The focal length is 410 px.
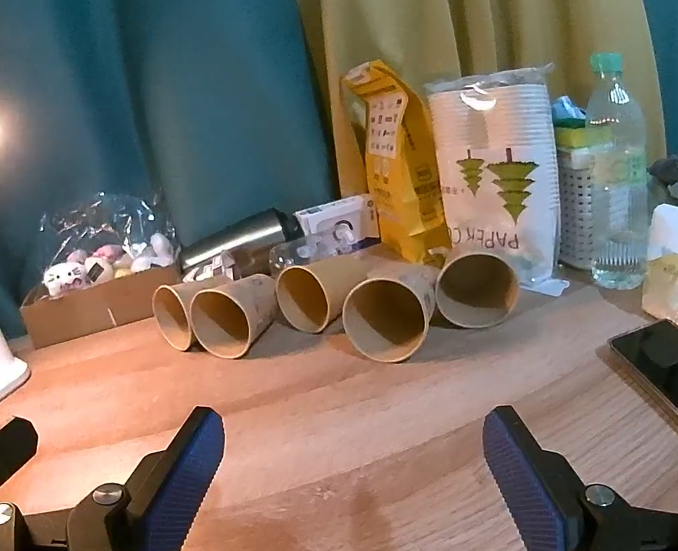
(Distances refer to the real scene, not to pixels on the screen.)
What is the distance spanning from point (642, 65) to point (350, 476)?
0.919m

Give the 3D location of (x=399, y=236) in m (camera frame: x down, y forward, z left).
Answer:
(-0.052, 0.542, -0.080)

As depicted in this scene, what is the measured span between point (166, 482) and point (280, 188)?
1.814 feet

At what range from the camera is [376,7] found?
1.722 feet

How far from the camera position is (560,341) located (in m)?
0.304

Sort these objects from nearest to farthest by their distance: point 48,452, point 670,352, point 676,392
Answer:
point 676,392, point 670,352, point 48,452

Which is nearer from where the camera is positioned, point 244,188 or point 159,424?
point 159,424

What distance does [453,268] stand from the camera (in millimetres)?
359

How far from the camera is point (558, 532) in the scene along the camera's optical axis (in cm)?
6.0

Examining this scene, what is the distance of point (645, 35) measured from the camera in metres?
0.583

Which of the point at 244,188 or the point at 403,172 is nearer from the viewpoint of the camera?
the point at 403,172

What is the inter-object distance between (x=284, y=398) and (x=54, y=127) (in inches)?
20.77

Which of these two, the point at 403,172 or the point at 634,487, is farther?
the point at 403,172

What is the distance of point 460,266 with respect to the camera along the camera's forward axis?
362mm

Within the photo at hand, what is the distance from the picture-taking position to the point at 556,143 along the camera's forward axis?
0.370 m

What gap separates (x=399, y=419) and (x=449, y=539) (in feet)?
0.333

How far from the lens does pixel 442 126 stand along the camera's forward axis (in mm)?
425

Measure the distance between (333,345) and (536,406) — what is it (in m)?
0.191

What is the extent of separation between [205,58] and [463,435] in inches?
21.28

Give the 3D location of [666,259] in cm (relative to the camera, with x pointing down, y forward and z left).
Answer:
(-1.9, 27.2, -27.9)

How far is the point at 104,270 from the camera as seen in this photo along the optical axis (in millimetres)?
497

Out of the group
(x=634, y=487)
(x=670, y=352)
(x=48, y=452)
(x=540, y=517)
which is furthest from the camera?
(x=48, y=452)

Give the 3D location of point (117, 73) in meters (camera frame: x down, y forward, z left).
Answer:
(-0.315, 0.517, 0.342)
